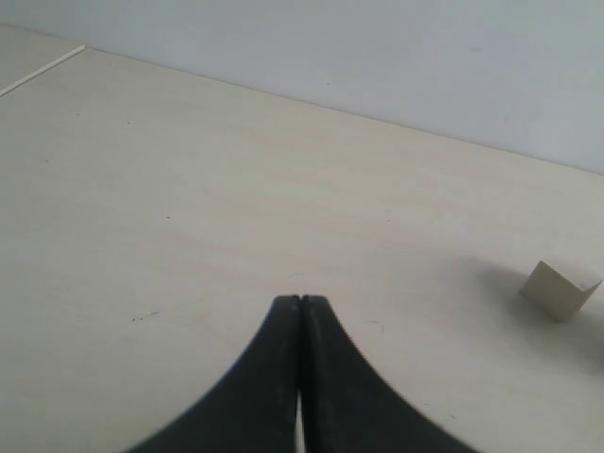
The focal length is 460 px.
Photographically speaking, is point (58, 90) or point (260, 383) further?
point (58, 90)

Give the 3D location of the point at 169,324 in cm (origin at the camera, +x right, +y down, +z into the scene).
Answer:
(-9.1, 8.3, 32.5)

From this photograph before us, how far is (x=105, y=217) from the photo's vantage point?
15.77 inches

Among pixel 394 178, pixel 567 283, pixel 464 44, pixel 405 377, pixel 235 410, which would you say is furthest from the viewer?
pixel 464 44

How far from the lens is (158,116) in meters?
0.561

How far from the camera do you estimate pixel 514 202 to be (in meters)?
0.551

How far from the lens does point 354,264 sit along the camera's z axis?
0.410 m

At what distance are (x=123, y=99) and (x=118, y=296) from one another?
32.5cm

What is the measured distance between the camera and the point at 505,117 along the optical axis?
0.639m

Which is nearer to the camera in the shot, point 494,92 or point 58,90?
point 58,90

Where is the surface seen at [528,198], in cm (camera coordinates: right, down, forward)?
(27.6, -0.8, 56.6)

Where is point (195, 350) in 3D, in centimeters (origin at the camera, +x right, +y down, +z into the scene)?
(-7.0, 9.7, 31.3)

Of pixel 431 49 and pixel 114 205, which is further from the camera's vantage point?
pixel 431 49

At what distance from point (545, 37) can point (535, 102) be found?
0.280ft

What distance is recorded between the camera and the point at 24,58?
62.1cm

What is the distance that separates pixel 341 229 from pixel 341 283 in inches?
2.86

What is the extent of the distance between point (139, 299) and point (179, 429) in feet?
0.969

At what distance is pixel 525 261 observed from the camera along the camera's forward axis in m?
0.461

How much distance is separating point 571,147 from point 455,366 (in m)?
0.451

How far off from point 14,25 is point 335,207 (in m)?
0.574

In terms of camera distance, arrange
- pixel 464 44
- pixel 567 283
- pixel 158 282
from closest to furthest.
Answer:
1. pixel 158 282
2. pixel 567 283
3. pixel 464 44

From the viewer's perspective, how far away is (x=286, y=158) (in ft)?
1.768

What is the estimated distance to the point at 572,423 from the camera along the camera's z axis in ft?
1.054
